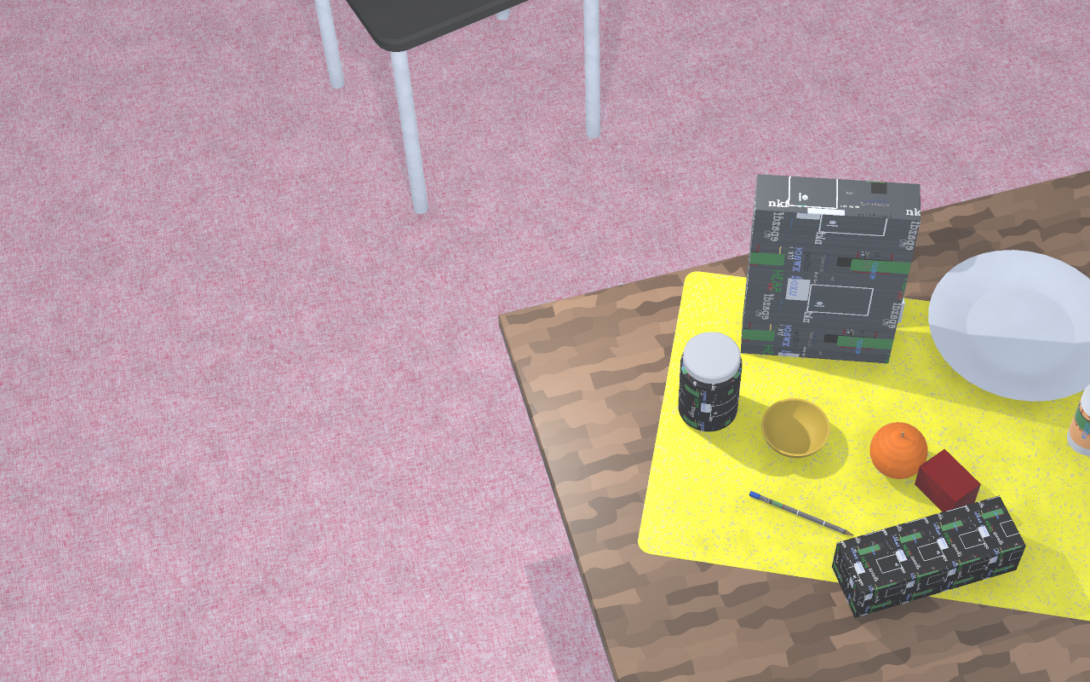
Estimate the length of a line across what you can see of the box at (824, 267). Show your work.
True size ≈ 19.3 cm
Edges: (749, 262), (907, 274)
Size in pixels = sqrt((907 - 749)^2 + (274 - 262)^2) = 158 px
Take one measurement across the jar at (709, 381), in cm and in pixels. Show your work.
True size ≈ 7.3 cm
Edges: (680, 379), (739, 384)
Size in pixels = sqrt((739 - 680)^2 + (384 - 379)^2) = 59 px
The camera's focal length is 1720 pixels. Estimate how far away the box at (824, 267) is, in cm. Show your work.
Depth = focal length * true size / size in pixels = 1720 * 19.3 / 158 = 210.1 cm
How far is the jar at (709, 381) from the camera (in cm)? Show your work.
Depth = focal length * true size / size in pixels = 1720 * 7.3 / 59 = 212.8 cm
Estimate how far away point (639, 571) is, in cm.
210.1
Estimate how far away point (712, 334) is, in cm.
214.8
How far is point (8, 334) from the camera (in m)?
3.161
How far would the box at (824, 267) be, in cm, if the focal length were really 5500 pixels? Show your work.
Depth = focal length * true size / size in pixels = 5500 * 19.3 / 158 = 671.8 cm
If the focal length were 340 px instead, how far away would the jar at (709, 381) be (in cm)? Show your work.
Depth = focal length * true size / size in pixels = 340 * 7.3 / 59 = 42.1 cm
